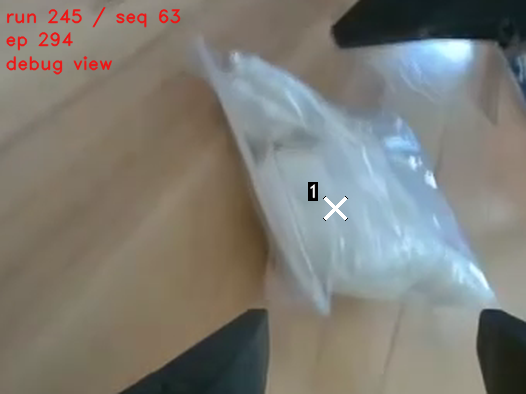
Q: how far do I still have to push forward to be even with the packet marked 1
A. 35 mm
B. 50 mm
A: B
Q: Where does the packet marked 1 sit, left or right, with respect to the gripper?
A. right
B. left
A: B
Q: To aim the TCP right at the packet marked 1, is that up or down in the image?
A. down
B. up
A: B
